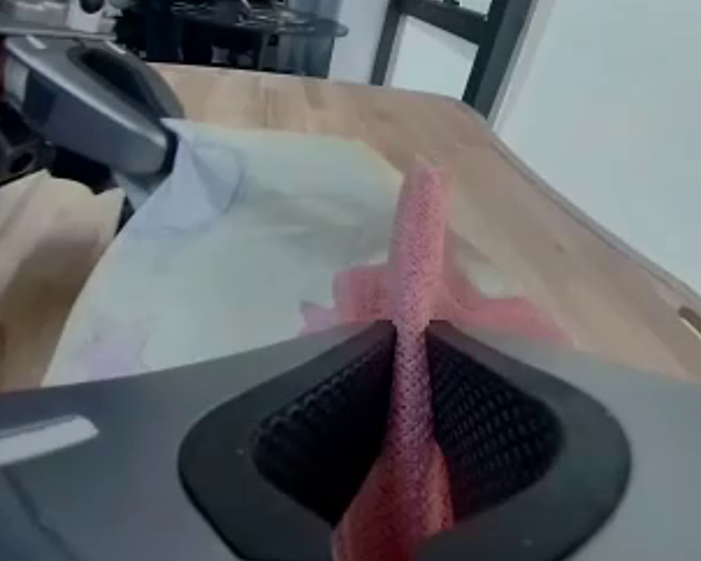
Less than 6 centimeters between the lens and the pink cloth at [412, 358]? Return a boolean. false
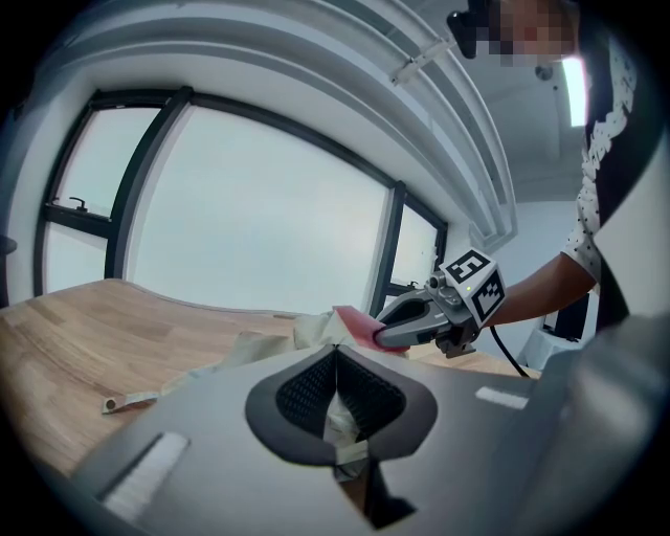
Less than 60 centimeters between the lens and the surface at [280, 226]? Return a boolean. false
